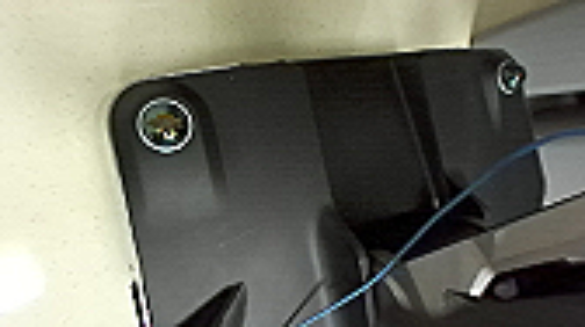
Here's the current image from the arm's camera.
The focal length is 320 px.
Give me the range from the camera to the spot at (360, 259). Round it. About 34cm.
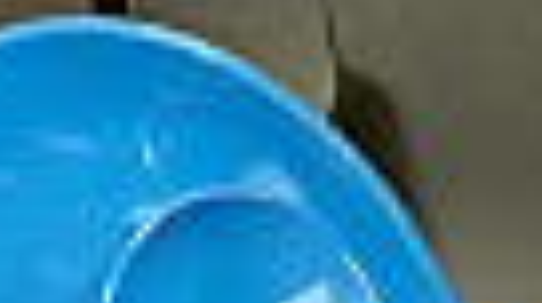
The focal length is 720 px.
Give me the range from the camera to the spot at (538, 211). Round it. About 38cm.
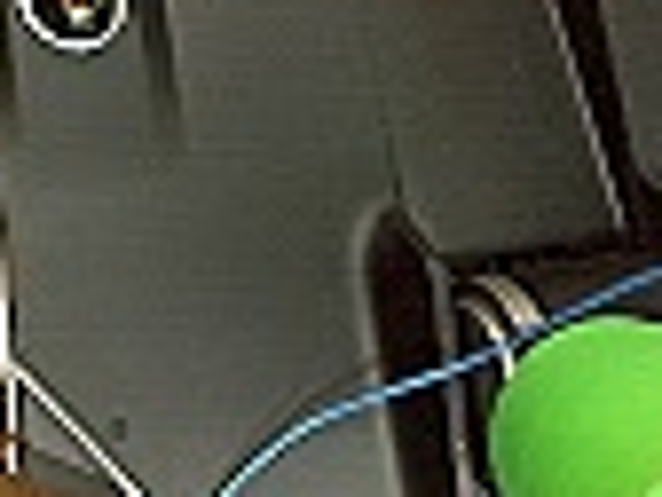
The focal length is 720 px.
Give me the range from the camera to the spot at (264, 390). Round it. About 40cm.
